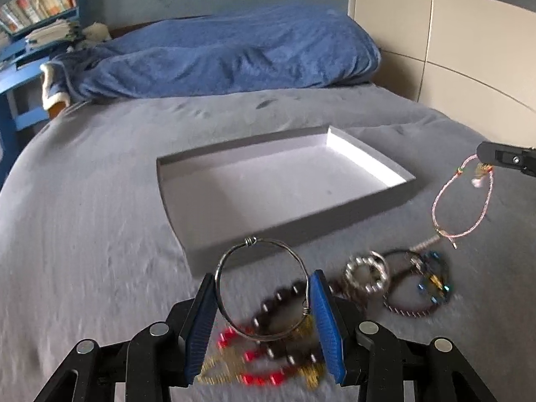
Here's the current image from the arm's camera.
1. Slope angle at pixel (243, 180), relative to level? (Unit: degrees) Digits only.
2
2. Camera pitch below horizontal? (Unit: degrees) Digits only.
36
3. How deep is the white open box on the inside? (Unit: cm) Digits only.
3.5
